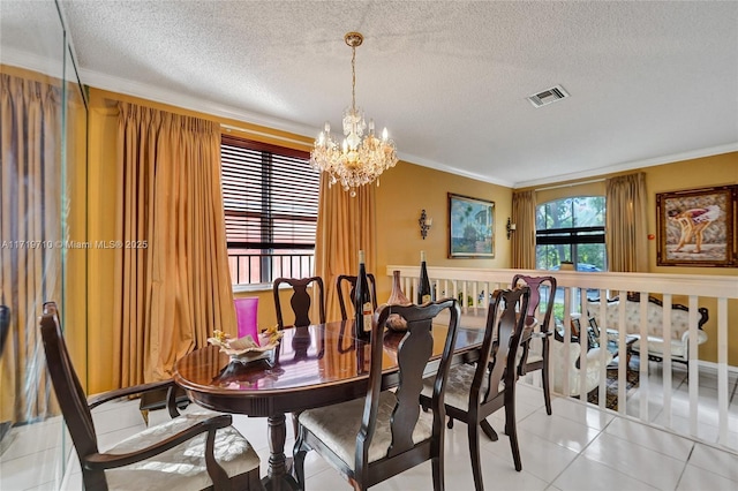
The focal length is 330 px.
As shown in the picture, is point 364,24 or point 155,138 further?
point 155,138

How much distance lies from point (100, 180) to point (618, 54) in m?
4.10

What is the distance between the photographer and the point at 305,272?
3.99 metres

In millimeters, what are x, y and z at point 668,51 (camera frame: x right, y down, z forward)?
(2113, -1372, 2361)

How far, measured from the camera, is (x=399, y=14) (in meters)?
2.03

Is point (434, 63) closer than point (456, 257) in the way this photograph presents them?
Yes

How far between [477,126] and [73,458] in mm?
4396

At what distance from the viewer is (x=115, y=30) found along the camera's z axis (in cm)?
217

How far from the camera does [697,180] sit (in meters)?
4.55

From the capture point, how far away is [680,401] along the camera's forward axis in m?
3.27

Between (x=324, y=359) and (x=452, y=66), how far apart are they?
7.71 feet

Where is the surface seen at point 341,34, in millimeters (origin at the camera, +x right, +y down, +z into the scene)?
(-180, -1404, 2219)

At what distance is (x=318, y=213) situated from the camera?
12.8ft

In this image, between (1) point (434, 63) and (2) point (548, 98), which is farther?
(2) point (548, 98)

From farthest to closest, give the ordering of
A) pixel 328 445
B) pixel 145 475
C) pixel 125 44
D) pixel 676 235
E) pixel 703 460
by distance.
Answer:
pixel 676 235 > pixel 125 44 > pixel 703 460 > pixel 328 445 > pixel 145 475

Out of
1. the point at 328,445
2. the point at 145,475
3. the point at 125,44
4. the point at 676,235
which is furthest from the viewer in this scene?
the point at 676,235

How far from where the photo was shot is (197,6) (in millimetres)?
1958

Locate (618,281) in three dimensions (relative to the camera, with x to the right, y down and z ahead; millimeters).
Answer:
(1881, 274, 2520)

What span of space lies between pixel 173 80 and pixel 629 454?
421 centimetres

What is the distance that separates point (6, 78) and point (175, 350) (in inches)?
93.5

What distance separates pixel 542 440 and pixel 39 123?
323 centimetres

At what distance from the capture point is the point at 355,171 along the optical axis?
2545 millimetres

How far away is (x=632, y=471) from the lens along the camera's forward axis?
185 centimetres
